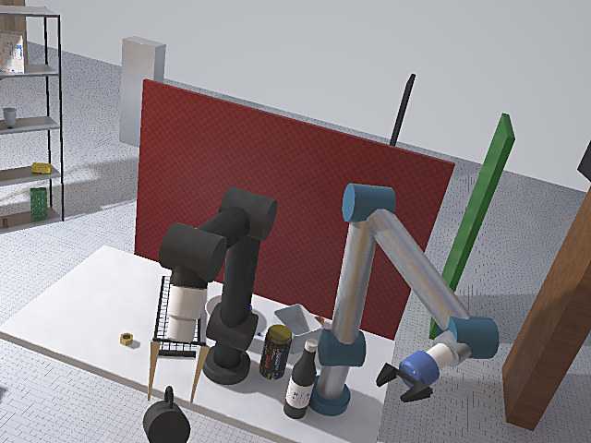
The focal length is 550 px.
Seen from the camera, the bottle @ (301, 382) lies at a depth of 1.33 meters.
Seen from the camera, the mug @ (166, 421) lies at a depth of 1.05 meters.
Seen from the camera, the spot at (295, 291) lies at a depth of 2.05 meters.
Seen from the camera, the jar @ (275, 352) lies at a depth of 1.44 meters.
